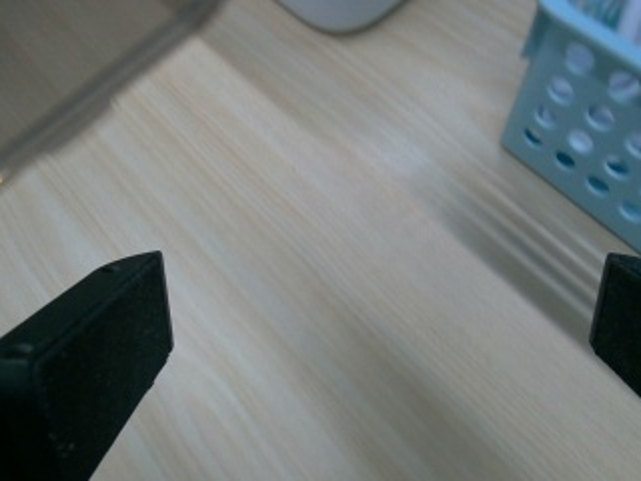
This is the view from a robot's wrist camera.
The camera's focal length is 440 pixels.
Of the two, the lid located at 39,89 and the blue basket located at 639,169, the farther is the lid.
The photo places pixel 391,185 at a depth of 195 millimeters.
In camera coordinates, pixel 373,321 has a depth of 178 millimeters.
In the real scene, pixel 249,71 and the blue basket located at 639,169 are separated by 179 millimeters, point to point.
In this photo, of pixel 67,159 and pixel 537,239, the more distant one is pixel 67,159.
